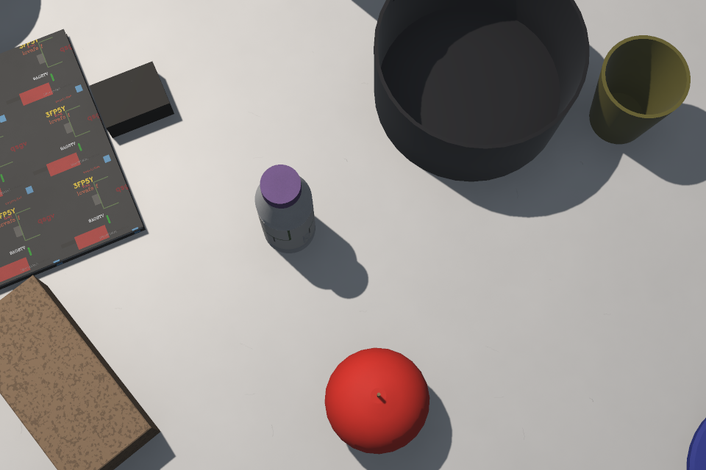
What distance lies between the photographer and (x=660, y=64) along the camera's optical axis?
2.869 feet

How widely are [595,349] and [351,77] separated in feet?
1.02

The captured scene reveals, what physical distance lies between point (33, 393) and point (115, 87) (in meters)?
0.27

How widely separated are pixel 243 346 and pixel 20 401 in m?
0.18

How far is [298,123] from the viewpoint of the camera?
93.2 centimetres

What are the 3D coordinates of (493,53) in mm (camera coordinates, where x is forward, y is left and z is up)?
(944, -123, 160)

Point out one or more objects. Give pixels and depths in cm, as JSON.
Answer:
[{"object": "bottle", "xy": [285, 209], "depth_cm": 79.9}, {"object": "pot", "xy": [476, 81], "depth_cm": 93.8}]

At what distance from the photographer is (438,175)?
917mm

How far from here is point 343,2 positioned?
96.0 centimetres

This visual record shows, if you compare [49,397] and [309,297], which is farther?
[309,297]

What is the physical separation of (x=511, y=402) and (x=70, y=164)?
418 millimetres

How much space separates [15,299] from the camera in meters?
0.85

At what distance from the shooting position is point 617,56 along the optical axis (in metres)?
0.87

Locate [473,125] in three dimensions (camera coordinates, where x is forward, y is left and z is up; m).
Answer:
(0.928, -0.104, 0.094)

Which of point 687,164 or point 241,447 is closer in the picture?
point 241,447

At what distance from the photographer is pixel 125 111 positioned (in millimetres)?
906

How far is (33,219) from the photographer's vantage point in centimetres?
89.8

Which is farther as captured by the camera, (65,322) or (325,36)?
(325,36)
